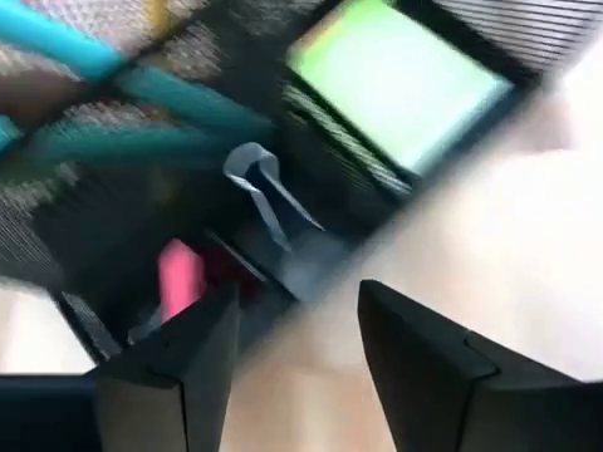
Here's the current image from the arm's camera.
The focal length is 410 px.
Tell me how far it is between the surface at (231, 339) and the surface at (303, 222). Give it in mm. Return JSON. Answer: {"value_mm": 83}
Roughly how far is the table at (293, 345) from the surface at (544, 330) in the actual scene? Give it in mm. Return JSON. Answer: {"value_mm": 94}
Tell me the distance from the camera to the surface at (130, 432). Give it in mm. Return JSON. Answer: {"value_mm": 40}
Estimate how far from the lens the table at (293, 345) is. Give it in mm. Return JSON. Answer: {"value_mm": 153}
